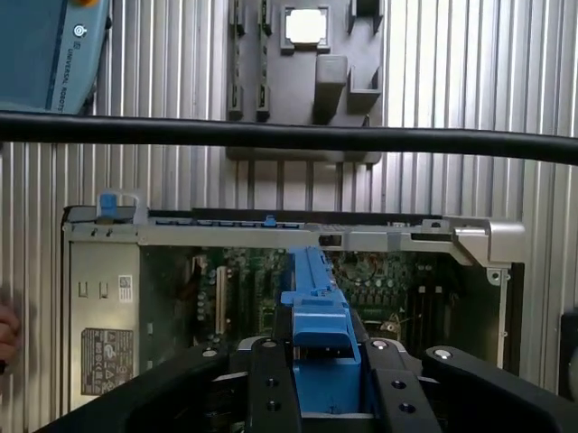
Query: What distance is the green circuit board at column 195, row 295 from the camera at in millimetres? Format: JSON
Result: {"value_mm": 467}
